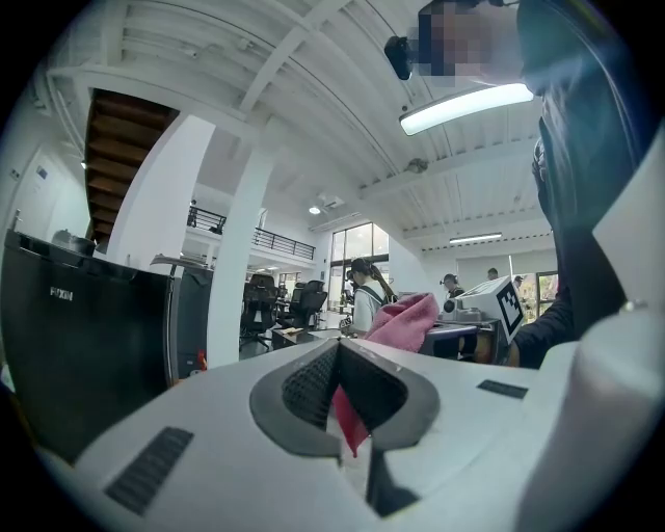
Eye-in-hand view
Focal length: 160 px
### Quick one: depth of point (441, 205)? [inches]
About 99.7 inches

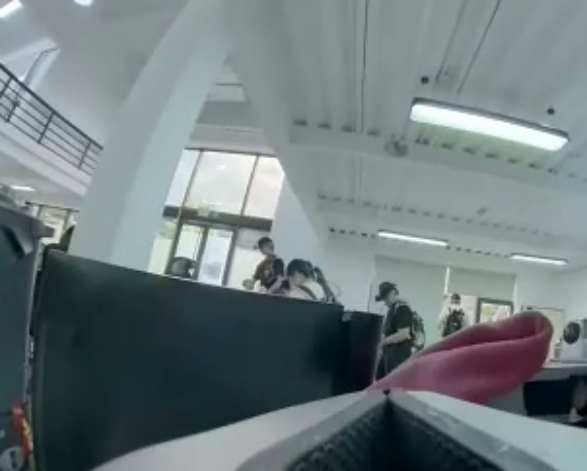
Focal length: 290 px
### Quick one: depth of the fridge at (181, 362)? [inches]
About 11.0 inches

